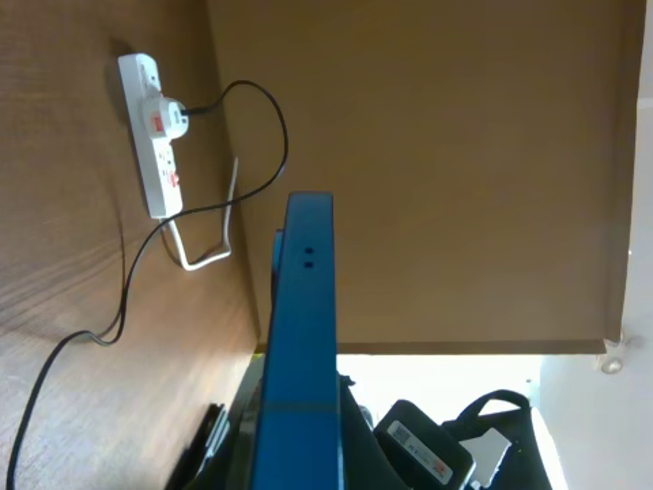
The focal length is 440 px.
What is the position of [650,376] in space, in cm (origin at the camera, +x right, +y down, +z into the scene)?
(207.1, 83.9, 285.9)

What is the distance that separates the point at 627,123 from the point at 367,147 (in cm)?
48.2

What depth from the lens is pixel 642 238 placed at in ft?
8.495

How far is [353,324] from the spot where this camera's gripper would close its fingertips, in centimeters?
94.9

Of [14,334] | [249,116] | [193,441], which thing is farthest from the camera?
[249,116]

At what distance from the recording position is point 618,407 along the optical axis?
2.969 meters

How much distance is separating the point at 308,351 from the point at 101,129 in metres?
0.496

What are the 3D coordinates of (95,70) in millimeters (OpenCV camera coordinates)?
(-258, -195, 482)

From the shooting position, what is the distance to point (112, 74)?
0.516 metres

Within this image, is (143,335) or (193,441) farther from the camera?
(193,441)

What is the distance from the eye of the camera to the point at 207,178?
795 millimetres

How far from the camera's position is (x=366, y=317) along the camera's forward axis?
1.018 m

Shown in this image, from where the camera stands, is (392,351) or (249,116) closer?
(249,116)

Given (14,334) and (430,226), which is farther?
(430,226)

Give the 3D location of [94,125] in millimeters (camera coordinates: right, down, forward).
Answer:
(-253, -130, 471)

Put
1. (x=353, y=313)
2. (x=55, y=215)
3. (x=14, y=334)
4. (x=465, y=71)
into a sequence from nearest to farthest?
(x=14, y=334), (x=55, y=215), (x=465, y=71), (x=353, y=313)

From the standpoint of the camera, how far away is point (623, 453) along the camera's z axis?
10.052 feet

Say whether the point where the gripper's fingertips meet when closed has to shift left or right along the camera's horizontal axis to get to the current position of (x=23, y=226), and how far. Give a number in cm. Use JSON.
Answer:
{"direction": "left", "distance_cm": 25.2}

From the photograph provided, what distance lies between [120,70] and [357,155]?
19.25 inches

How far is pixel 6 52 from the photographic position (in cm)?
35.9

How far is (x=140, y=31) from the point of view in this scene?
0.593m

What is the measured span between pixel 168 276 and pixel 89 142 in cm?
22.1

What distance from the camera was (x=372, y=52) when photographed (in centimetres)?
84.9

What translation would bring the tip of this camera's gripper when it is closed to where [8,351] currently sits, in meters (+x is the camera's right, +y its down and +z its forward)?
(-0.247, 0.050, 0.242)

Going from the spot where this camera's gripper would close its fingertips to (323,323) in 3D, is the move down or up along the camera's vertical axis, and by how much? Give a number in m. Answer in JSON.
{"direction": "up", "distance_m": 0.018}

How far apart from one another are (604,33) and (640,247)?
227.9 centimetres

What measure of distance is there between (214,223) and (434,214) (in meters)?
0.444
